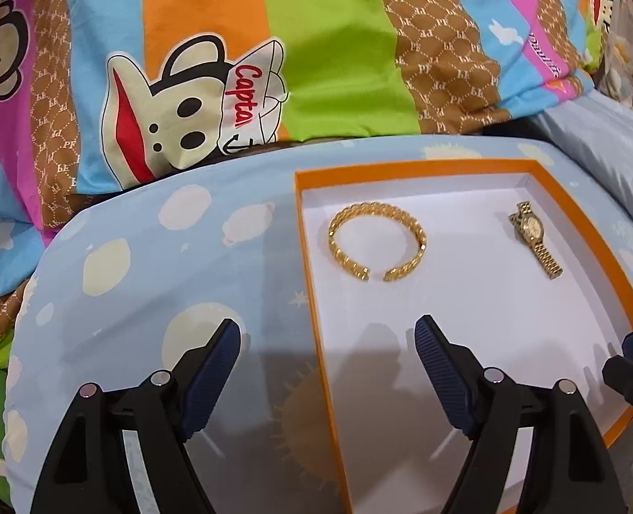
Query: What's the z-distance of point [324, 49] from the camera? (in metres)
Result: 0.236
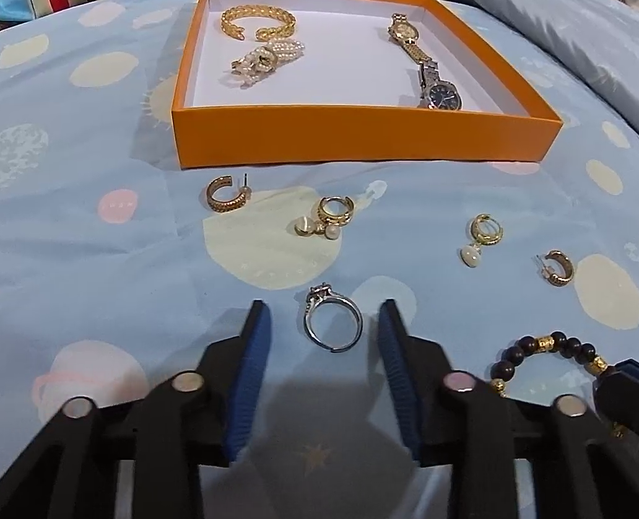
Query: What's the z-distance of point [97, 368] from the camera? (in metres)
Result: 0.109
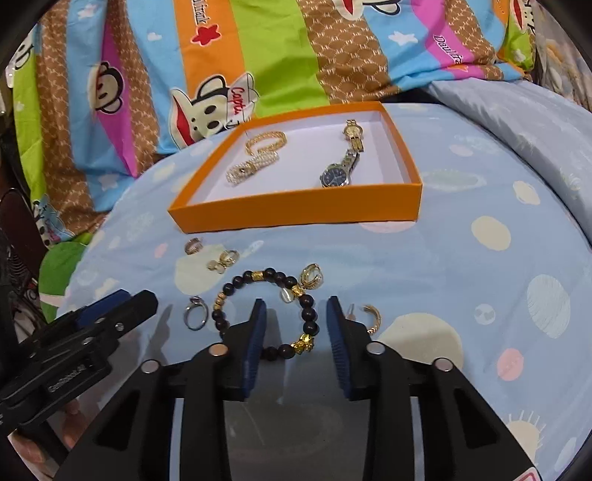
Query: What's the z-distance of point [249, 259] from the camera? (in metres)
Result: 0.165
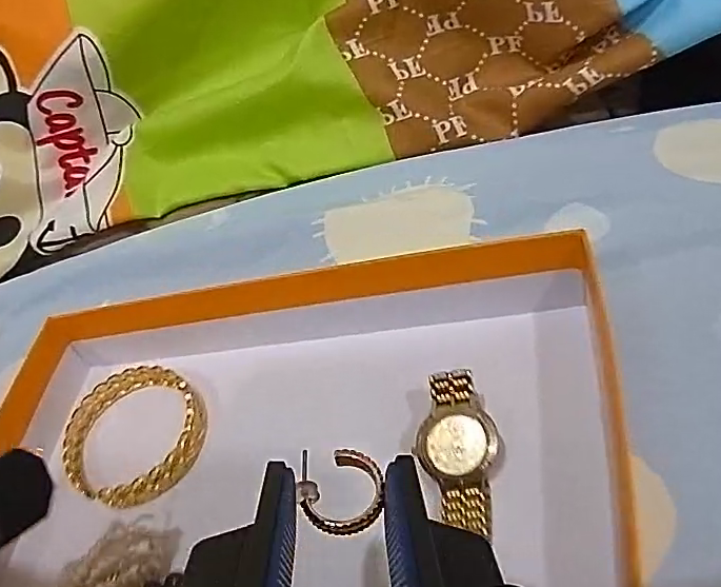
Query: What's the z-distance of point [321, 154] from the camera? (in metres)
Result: 0.323
